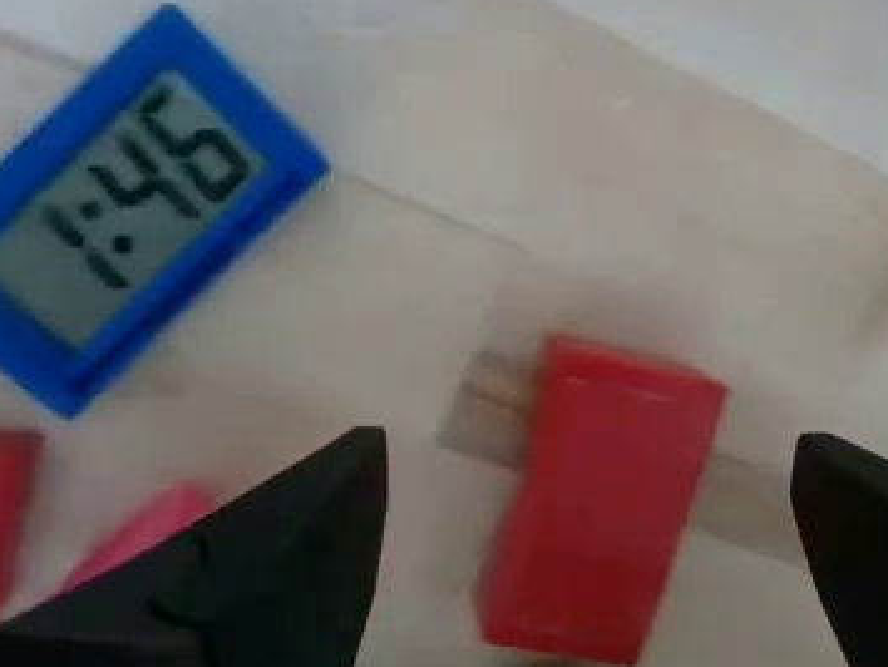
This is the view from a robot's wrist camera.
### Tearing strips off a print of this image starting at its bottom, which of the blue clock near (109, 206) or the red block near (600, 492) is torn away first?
the red block

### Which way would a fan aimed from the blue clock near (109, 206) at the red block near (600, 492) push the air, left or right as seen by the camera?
right

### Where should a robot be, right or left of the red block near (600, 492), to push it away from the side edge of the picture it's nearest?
right

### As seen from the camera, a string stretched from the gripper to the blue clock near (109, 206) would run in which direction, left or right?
left

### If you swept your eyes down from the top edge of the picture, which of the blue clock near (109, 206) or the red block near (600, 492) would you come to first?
the blue clock

